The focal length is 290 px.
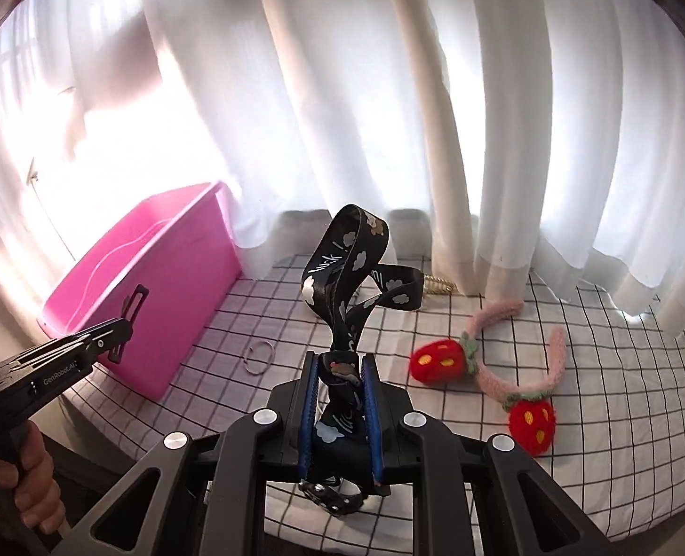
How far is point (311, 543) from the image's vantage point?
7.50 inches

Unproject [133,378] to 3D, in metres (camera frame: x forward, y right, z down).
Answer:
(0.294, -0.278, 0.129)

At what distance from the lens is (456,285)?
1.288ft

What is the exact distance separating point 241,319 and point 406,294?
0.356m

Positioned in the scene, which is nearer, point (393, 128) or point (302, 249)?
point (393, 128)

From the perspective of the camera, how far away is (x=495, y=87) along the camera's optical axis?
219 millimetres

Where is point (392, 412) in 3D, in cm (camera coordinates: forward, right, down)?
(8.1, 1.5, 4.1)

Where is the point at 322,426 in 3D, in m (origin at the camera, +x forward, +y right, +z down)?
(0.089, -0.007, 0.050)

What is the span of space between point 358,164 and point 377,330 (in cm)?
21.3

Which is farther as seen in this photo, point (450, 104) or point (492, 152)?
point (492, 152)

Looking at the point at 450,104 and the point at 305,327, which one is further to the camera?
the point at 305,327

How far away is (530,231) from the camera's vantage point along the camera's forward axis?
296 mm

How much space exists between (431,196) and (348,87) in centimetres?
18.2

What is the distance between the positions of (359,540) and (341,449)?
0.718 ft

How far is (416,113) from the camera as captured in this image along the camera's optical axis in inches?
12.50

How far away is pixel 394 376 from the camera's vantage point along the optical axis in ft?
1.054

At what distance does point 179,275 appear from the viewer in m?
0.366

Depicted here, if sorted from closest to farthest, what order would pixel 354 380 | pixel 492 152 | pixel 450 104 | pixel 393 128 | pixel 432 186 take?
pixel 354 380
pixel 450 104
pixel 492 152
pixel 432 186
pixel 393 128

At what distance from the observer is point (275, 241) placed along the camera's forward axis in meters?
0.503

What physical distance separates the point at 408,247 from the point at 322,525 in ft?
1.362

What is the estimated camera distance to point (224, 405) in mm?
323

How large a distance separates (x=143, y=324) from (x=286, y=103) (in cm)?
36.8

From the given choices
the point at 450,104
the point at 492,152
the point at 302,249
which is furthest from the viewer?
the point at 302,249
